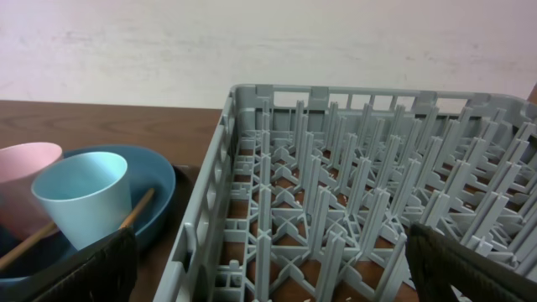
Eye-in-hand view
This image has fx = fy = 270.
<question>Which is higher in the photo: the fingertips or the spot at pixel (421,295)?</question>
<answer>The fingertips are higher in the photo.</answer>
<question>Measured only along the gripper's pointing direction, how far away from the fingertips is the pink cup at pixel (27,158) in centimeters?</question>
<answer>18.9 centimetres along the approach axis.</answer>
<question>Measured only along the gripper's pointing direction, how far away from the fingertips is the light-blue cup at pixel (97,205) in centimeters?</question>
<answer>12.2 centimetres along the approach axis.</answer>
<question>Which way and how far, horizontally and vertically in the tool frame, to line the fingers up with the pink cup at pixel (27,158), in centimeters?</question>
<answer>Go 26.1 centimetres left and 5.9 centimetres down.</answer>
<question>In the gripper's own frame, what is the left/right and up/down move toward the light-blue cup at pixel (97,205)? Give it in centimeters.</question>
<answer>Move 14.8 centimetres left and 7.2 centimetres down.</answer>
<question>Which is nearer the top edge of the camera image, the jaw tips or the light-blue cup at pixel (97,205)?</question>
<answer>The light-blue cup at pixel (97,205) is closer to the top edge than the jaw tips.</answer>
